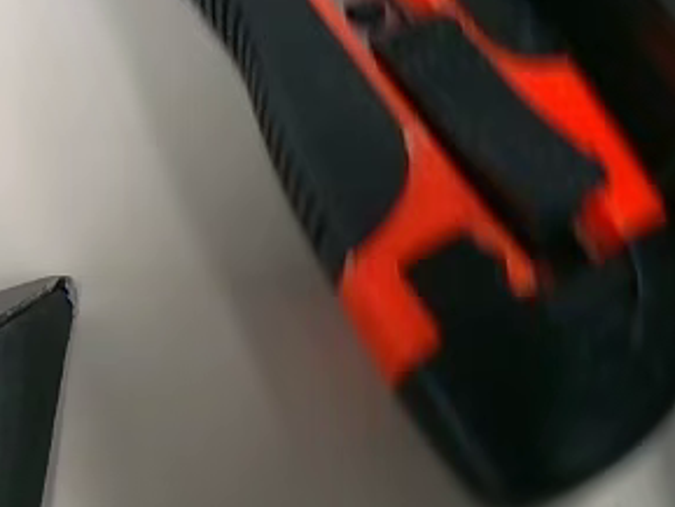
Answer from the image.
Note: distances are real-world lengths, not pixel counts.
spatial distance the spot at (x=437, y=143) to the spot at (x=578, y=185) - 1.5 cm
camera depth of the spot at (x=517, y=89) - 10.2 cm
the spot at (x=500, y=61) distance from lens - 10.4 cm
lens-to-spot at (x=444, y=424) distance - 9.3 cm
